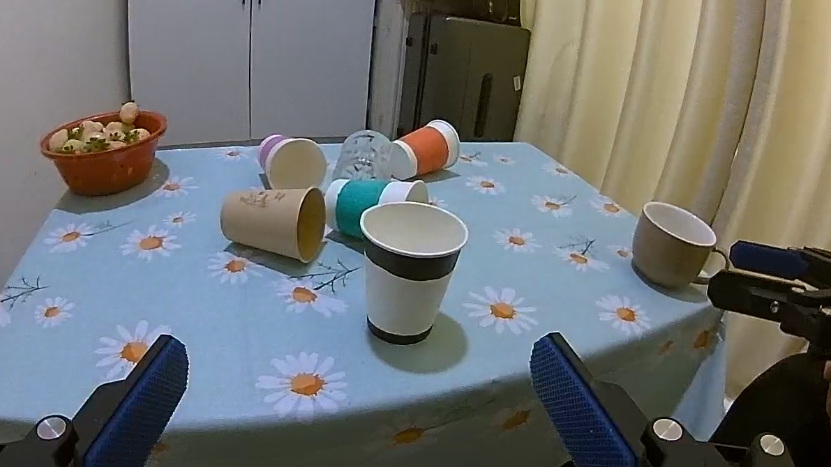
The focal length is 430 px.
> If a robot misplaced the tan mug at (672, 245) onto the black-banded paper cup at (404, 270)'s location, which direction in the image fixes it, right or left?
right
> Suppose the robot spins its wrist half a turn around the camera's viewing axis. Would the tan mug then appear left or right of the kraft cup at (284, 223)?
left
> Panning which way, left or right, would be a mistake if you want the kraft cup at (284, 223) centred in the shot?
right
